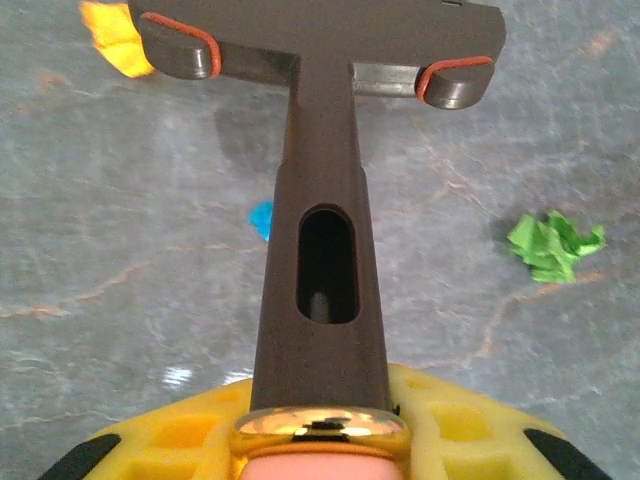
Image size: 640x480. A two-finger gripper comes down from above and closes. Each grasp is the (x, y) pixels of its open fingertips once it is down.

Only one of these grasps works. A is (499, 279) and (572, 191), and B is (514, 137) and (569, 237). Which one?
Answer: A

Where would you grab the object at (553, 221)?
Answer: [[543, 293], [548, 196]]

